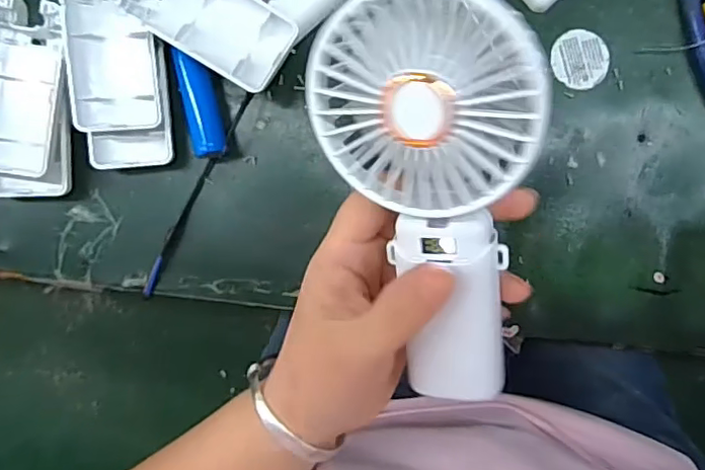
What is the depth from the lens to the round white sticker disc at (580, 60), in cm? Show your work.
Edge pixels: (580, 29), (580, 91)
Actual size across the view ≈ 3.6 cm
Size in pixels = 91 − 29 = 62 px
Focal length ≈ 600 px
Distance = focal length × actual size ÷ size in pixels = 600 × 3.6 ÷ 62 = 34.8 cm
